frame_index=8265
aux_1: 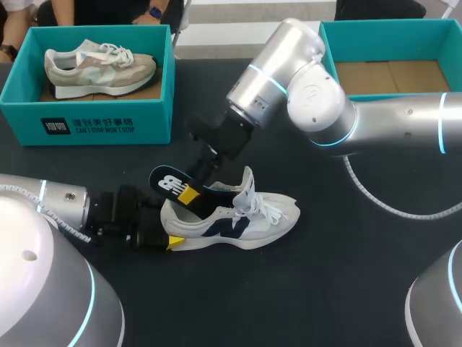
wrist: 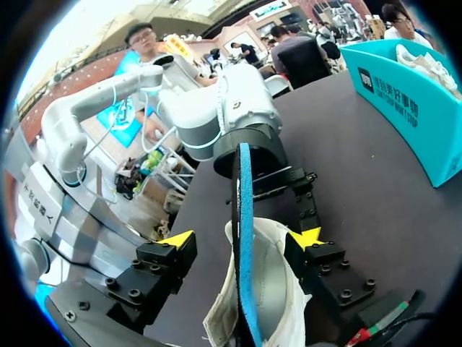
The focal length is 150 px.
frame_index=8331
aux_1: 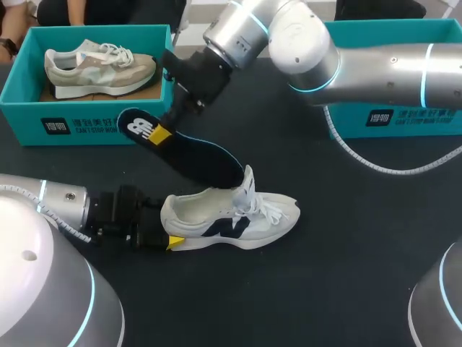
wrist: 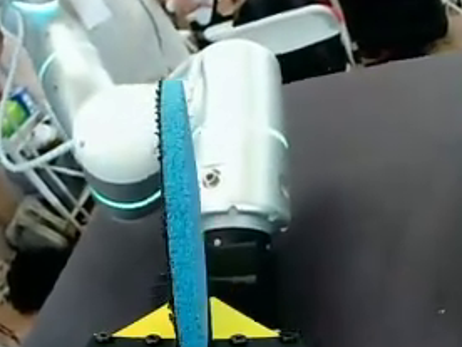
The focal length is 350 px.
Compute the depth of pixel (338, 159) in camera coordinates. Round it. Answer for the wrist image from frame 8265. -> The camera is 9 inches from pixel (338, 159).
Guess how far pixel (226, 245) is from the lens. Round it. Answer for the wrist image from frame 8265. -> Roughly 11 inches from the viewpoint.
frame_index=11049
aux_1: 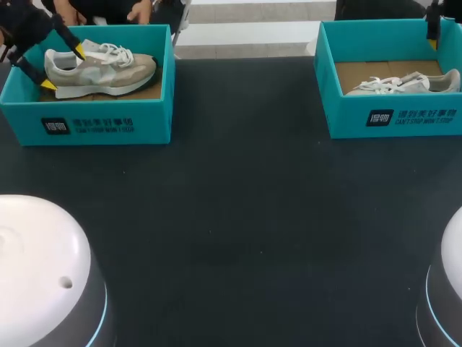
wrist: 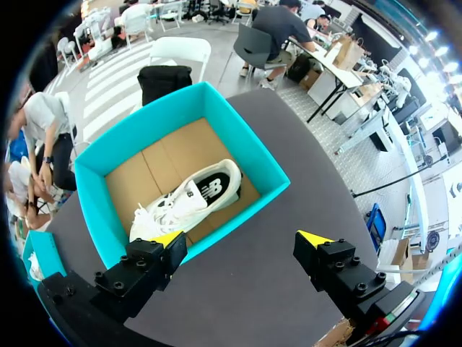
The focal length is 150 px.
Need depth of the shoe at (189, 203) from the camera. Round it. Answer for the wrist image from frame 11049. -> Approximately 10 inches.
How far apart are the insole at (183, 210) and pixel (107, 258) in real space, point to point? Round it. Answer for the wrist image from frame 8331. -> Looks like 19 inches.
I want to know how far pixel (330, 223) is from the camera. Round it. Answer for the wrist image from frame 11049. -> Looks like 16 inches.
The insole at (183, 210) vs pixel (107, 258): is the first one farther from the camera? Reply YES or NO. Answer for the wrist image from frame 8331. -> NO
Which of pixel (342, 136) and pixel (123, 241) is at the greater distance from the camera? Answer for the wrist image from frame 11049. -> Pixel (342, 136) is the farther one.
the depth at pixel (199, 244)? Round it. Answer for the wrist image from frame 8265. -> It's about 13 inches away.
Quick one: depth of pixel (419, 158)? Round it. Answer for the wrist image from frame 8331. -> Maybe 16 inches.
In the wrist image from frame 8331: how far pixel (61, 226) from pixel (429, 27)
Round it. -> About 87 inches apart.
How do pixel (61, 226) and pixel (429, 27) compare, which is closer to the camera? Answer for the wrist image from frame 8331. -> Pretty sure it's pixel (429, 27).
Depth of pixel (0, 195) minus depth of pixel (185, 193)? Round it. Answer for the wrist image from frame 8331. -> It's 64 inches farther away.
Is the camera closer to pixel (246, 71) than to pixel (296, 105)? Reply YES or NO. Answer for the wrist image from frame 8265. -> YES
